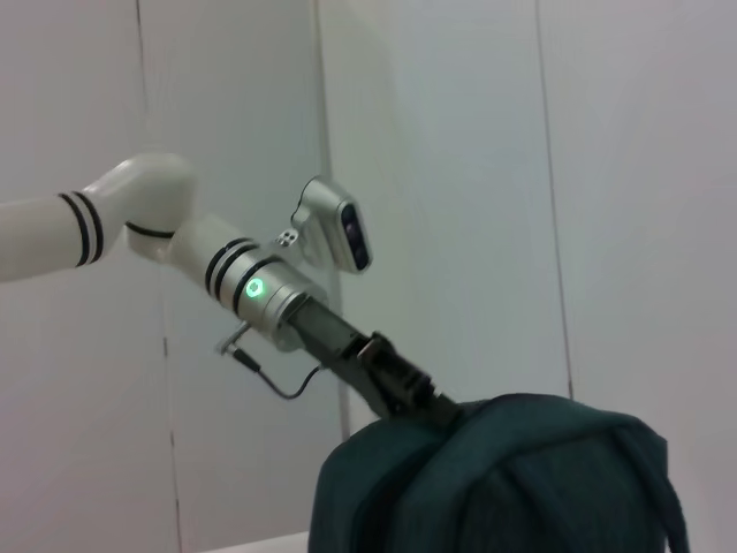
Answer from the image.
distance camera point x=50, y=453 About 1385 millimeters from the camera.
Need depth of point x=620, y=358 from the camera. Close to 705 millimeters.
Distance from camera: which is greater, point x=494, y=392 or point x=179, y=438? Point x=179, y=438 is the farther one.
